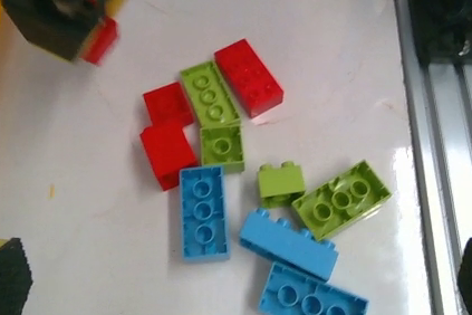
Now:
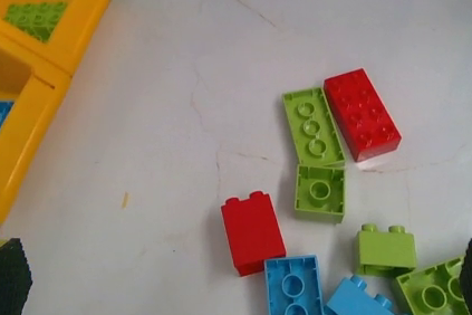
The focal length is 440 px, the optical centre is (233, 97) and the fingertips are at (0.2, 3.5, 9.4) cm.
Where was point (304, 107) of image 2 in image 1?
[200, 80]
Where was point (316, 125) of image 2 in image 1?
[212, 93]
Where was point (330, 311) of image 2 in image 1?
[244, 241]
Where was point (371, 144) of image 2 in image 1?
[259, 101]
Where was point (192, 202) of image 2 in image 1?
[114, 180]
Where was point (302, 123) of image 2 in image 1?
[200, 93]
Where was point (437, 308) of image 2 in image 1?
[326, 219]
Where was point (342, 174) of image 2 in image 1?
[238, 130]
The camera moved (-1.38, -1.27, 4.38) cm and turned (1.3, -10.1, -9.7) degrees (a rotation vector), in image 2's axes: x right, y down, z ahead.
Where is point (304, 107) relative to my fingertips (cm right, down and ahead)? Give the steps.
Match in image 1: (200, 80)
Lens distortion: small
With the camera's turn undone = (200, 80) rotated by (-1.3, 10.1, 9.7) degrees = (280, 91)
Parallax in x = 280 - 304 = -24 px
Pixels from centre = 280 - 233 = 47 px
Depth = (focal length * move right - pixels from centre * move ahead) / parallax = (440 * (-1.38) - 47 * 4.38) / (-24) = (-607.2 - 205.86) / (-24) = -813.06 / (-24) = 33.9 cm
Right of the camera = (x - centre x) * depth / focal length = (304 - 233) * 33.9 / 440 = 5.5 cm
Down from the camera = (y - centre y) * depth / focal length = (107 - 97) * 33.9 / 440 = 0.8 cm
Offset = (right, down, depth) - fingertips = (5.5, 0.8, 33.9) - (0.2, 3.5, 9.4) = (5.3, -2.7, 24.5) cm
Would closing now pinch that exact spot? no
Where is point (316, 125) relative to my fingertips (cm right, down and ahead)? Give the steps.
Match in image 1: (212, 93)
Lens distortion: small
With the camera's turn undone = (212, 93) rotated by (-1.3, 10.1, 9.7) degrees = (290, 106)
Parallax in x = 290 - 316 = -26 px
Pixels from centre = 290 - 233 = 57 px
Depth = (focal length * move right - pixels from centre * move ahead) / parallax = (440 * (-1.38) - 57 * 4.38) / (-26) = (-607.2 - 249.66) / (-26) = -856.86 / (-26) = 33.0 cm
Right of the camera = (x - centre x) * depth / focal length = (316 - 233) * 33.0 / 440 = 6.2 cm
Down from the camera = (y - centre y) * depth / focal length = (125 - 97) * 33.0 / 440 = 2.1 cm
Offset = (right, down, depth) - fingertips = (6.2, 2.1, 33.0) - (0.2, 3.5, 9.4) = (6.0, -1.4, 23.6) cm
Would closing now pinch that exact spot? no
